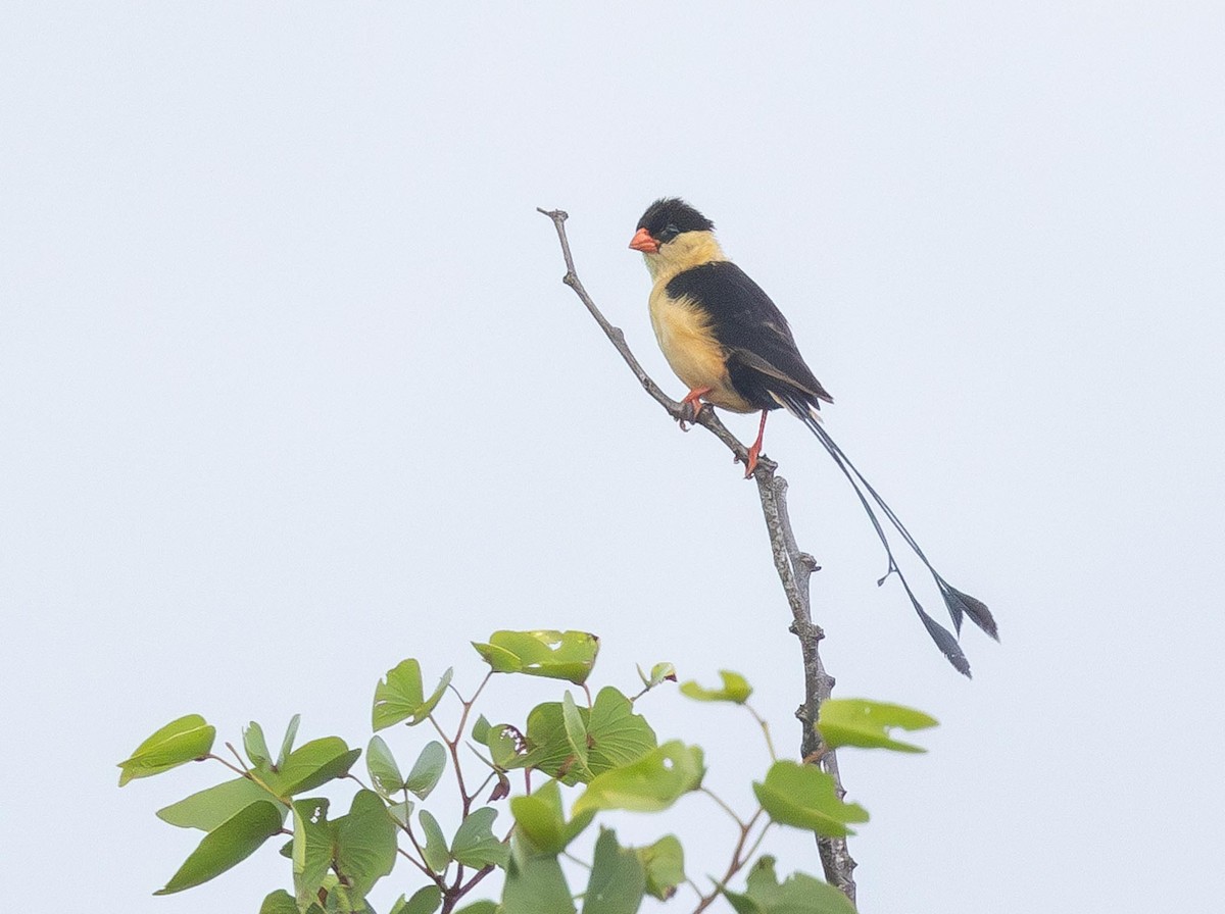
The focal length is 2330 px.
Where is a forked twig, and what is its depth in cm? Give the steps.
Pixel: (783, 562)
Endpoints: (557, 209), (851, 900)
Apparent span = √((851 − 557)² + (900 − 209)²) = 751 px
Actual span ≈ 39.2 cm
Distance = focal length × actual span / apparent span = 2330 × 39.2 / 751 = 121.6 cm
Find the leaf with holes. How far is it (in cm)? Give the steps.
Pixel: (645, 780)
Endpoints: (571, 811), (702, 761)
Apparent span = √((702 − 571)² + (811 − 761)²) = 140 px
Actual span ≈ 5.3 cm
Distance = focal length × actual span / apparent span = 2330 × 5.3 / 140 = 88.2 cm
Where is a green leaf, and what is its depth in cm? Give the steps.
Pixel: (568, 743)
Endpoints: (490, 752), (649, 725)
Apparent span = √((649 − 490)² + (752 − 725)²) = 161 px
Actual span ≈ 7.5 cm
Distance = focal length × actual span / apparent span = 2330 × 7.5 / 161 = 108.5 cm
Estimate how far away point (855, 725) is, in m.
0.878
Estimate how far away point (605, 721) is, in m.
1.085
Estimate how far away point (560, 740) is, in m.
1.097
